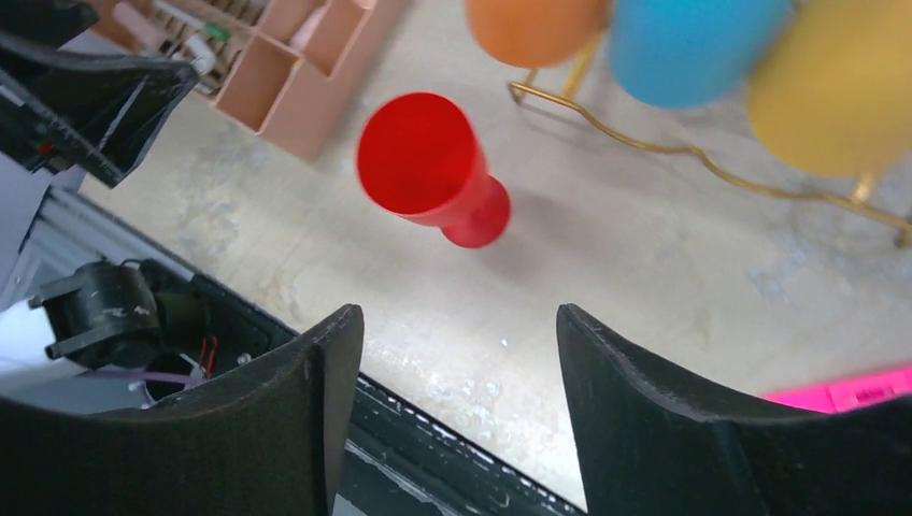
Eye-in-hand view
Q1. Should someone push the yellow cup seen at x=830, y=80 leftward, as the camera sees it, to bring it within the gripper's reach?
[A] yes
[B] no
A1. A

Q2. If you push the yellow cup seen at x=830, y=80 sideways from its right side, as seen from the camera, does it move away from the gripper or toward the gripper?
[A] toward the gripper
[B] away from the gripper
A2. A

